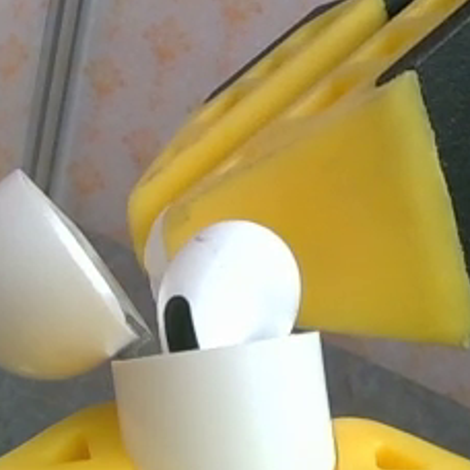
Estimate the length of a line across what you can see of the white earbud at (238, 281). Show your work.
Actual span ≈ 1.5 cm
Edges: (159, 291), (300, 275)
Span in the image = √((300 - 159)² + (291 - 275)²) = 142 px
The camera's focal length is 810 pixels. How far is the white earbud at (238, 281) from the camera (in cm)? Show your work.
Distance from the camera = focal length × actual span / span in the image = 810 × 1.5 / 142 = 8.6 cm
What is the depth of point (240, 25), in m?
0.84
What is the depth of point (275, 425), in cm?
7.1
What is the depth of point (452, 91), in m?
0.10
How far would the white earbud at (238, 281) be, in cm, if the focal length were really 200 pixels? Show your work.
Distance from the camera = focal length × actual span / span in the image = 200 × 1.5 / 142 = 2.1 cm
